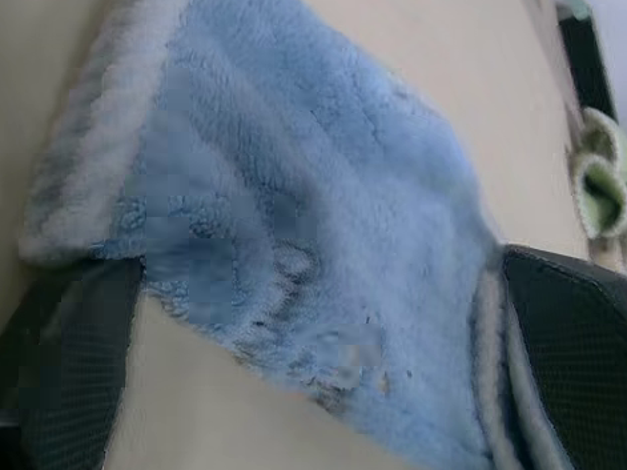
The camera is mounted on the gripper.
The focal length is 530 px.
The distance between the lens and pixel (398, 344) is 163 millimetres.
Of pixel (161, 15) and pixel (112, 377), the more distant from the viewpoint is pixel (161, 15).
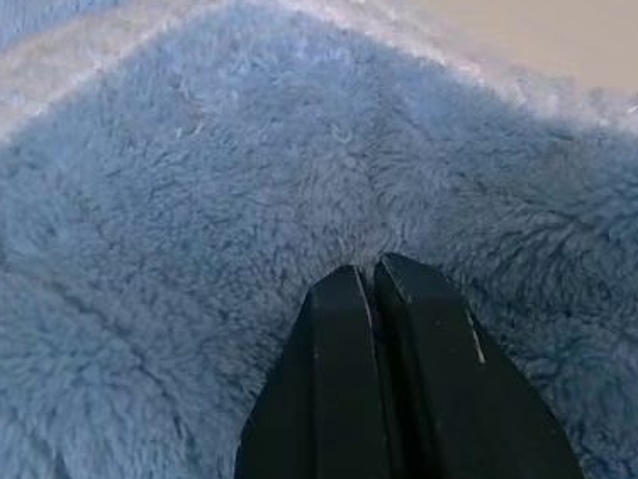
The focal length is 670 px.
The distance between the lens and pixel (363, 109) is 103 millimetres.
